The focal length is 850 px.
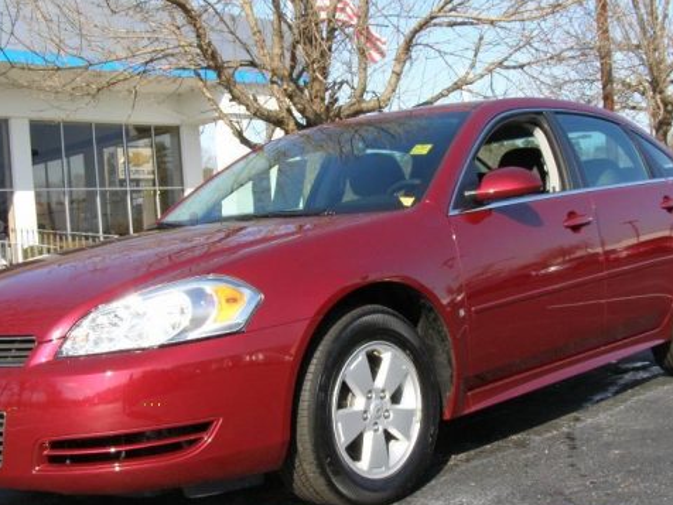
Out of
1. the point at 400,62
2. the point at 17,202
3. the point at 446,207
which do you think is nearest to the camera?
the point at 446,207

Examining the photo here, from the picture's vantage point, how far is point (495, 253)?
3807 mm

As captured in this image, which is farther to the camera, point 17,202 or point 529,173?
point 17,202

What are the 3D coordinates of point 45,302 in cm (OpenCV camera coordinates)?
(-104, 18, 302)

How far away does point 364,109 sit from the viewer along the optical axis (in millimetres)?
10761

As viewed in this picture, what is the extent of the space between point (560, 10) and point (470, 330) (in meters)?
8.37

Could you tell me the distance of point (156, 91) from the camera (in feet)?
82.9

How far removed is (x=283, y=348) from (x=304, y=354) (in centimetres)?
14

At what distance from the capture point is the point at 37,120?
82.8 feet

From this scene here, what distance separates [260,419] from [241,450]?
0.40 feet

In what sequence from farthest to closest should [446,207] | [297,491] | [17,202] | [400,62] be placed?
[17,202] → [400,62] → [446,207] → [297,491]

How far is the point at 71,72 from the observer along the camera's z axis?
37.9 ft

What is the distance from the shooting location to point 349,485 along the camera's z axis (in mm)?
3132

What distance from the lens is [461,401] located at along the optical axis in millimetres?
3642

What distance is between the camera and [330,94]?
35.3 feet

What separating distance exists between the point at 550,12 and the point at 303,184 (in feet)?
24.9

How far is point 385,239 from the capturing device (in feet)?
11.3

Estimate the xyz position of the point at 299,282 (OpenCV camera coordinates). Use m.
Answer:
(-0.14, 0.11, 3.08)

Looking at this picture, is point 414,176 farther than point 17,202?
No

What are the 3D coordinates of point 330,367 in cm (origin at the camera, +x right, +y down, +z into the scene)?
(-2, 42, 311)

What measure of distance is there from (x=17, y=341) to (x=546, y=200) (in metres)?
2.56

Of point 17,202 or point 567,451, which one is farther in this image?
point 17,202

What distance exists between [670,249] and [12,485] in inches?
147
